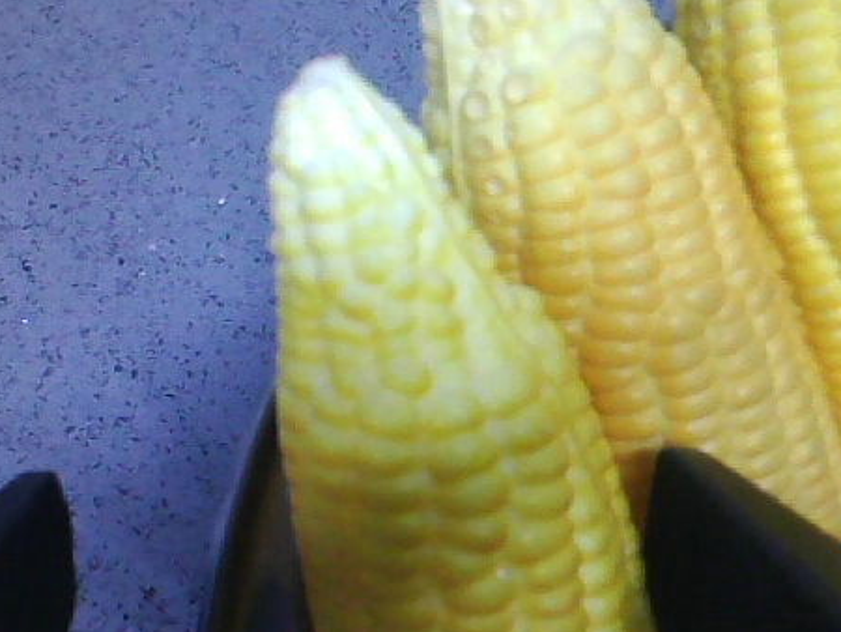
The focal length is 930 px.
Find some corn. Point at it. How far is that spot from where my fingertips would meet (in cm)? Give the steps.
Where the fingertips would meet: at (356, 524), depth ≈ 12.0 cm
Corn: at (471, 545), depth ≈ 9.9 cm
Forward = object depth − fingertip depth = 9.9 − 12.0 = -2.1 cm
Right of the fingertips ≈ 1.2 cm
Down from the fingertips ≈ -0.3 cm
Distance = √(forward² + right² + down²) = √((-2.1)² + 1.2² + (-0.3)²) = 2.4 cm
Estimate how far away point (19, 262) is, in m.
0.30
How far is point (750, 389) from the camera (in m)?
0.13
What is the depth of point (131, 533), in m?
0.27
